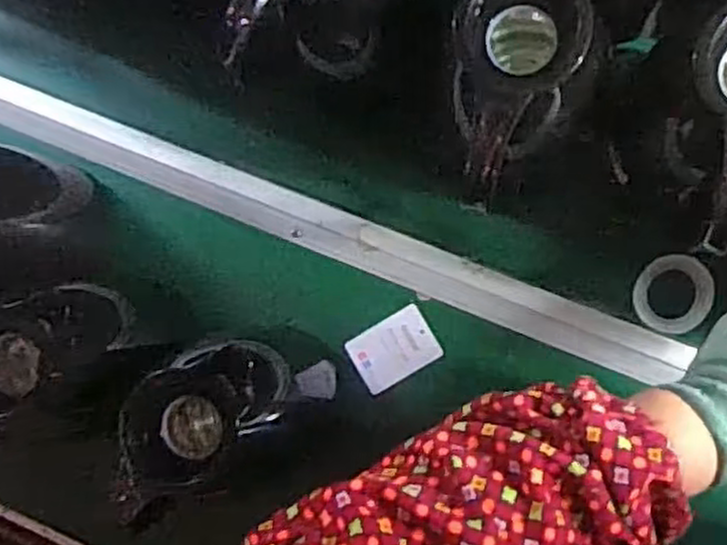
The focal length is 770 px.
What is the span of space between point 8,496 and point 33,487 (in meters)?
0.018

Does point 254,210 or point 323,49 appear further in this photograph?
point 254,210

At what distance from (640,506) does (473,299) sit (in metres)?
0.283

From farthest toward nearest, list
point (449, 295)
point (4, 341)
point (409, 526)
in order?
point (449, 295) > point (4, 341) > point (409, 526)

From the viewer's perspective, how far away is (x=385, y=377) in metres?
0.625

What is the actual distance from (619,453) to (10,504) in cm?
45.5

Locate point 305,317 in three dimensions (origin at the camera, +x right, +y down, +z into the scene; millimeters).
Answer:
(-46, 39, 632)

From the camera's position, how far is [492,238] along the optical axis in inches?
23.50

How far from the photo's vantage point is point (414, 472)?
0.365 meters

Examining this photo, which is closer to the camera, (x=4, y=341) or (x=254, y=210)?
(x=4, y=341)

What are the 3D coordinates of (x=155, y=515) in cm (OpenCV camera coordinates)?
(-17.0, 20.2, 62.1)

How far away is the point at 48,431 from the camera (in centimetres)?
56.5

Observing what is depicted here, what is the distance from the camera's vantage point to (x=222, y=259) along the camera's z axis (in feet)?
2.105

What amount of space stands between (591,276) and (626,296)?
0.104ft

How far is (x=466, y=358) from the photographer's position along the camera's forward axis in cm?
61.3

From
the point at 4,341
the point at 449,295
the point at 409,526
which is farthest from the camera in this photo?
the point at 449,295

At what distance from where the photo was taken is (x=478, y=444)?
14.62 inches

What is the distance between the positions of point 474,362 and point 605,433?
26.1cm

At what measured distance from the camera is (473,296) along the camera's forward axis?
61.1 cm

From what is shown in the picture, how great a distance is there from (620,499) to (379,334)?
0.308 m

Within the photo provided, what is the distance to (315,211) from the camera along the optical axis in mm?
652

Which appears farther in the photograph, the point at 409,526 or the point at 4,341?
the point at 4,341

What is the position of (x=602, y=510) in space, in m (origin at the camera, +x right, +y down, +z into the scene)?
(0.111, 0.111, 0.341)
